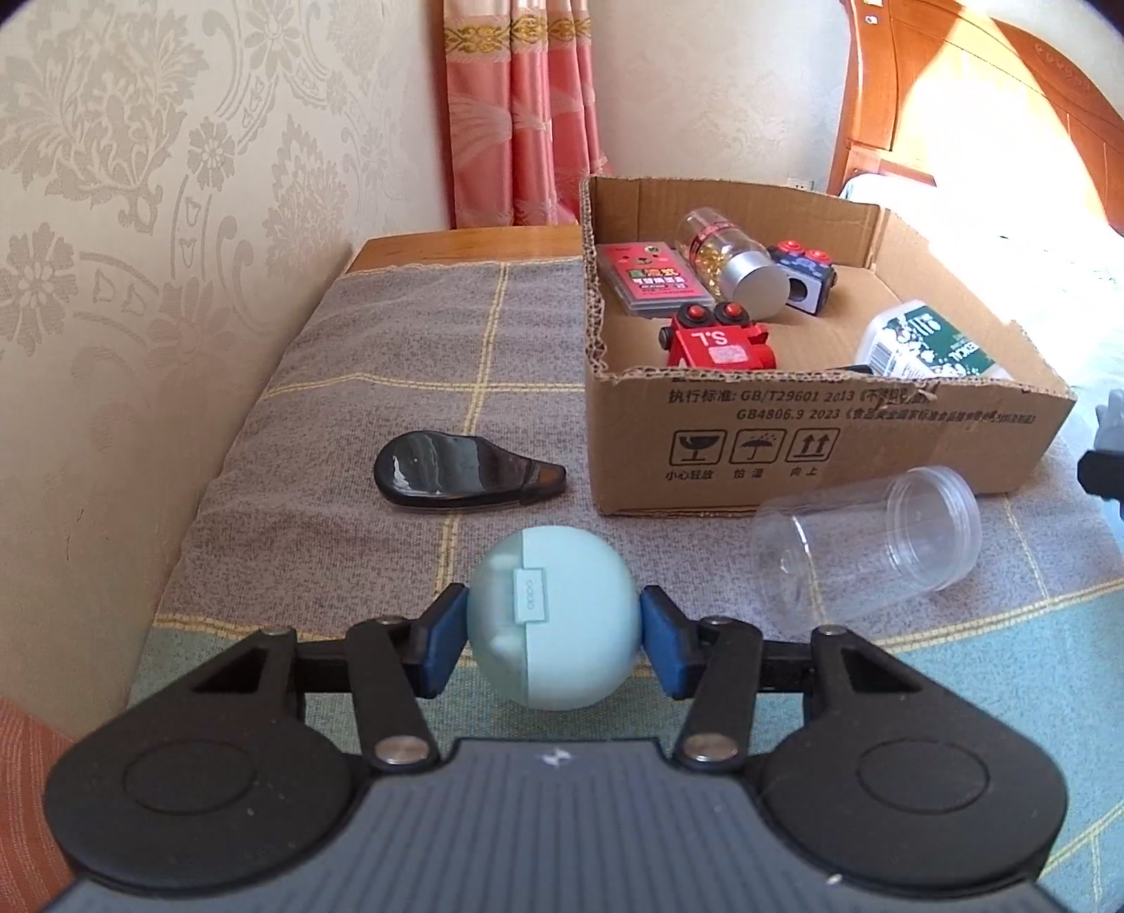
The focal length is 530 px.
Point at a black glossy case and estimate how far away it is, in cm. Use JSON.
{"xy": [457, 468], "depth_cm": 23.5}
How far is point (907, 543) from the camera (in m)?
0.17
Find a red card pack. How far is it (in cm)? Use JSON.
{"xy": [650, 278], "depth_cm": 31.6}
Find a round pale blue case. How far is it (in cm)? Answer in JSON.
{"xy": [556, 619], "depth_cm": 13.0}
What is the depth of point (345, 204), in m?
0.41
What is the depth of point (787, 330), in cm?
29.6
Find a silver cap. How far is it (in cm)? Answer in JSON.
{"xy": [736, 265], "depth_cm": 28.0}
